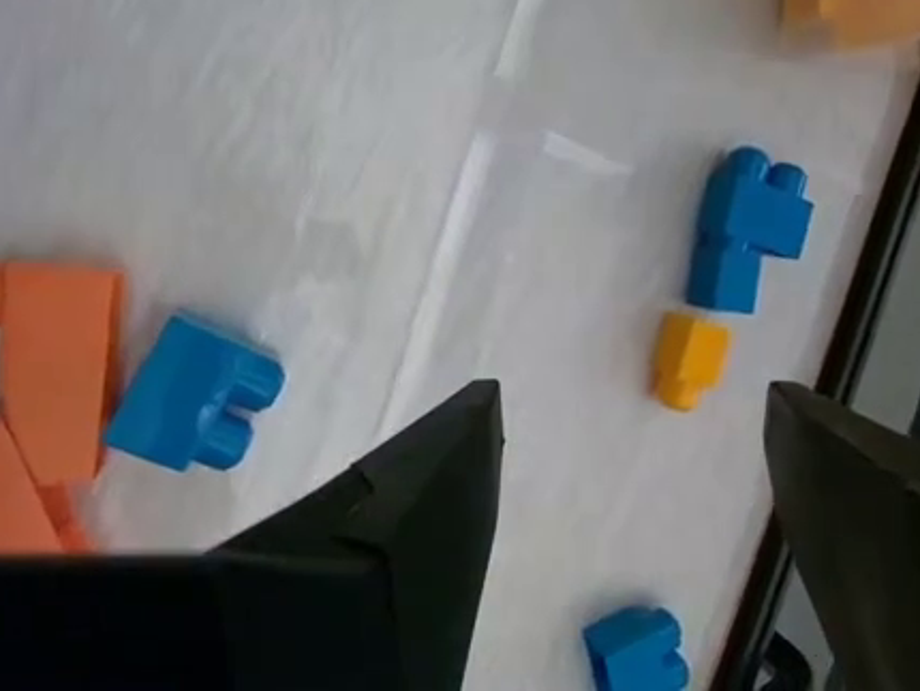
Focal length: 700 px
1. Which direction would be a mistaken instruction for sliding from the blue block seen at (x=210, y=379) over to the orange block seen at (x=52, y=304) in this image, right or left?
right
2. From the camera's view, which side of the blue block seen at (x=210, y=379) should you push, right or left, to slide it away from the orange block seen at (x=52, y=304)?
left
